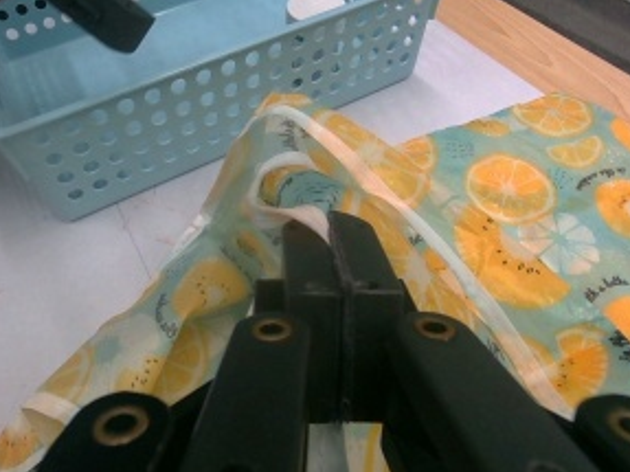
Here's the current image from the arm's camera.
- is the spot at pixel (405, 58) closer than 20 cm to the camera
Return a boolean.
= false
- What's the z-distance of the spot at pixel (1, 400) from the camera? Answer in cm.
= 22.1
- I want to know how far the spot at pixel (593, 12) is from the camera. Answer in cm.
= 155.6
- How far back from the lens is the spot at pixel (45, 330)? Answer in cm.
= 24.1
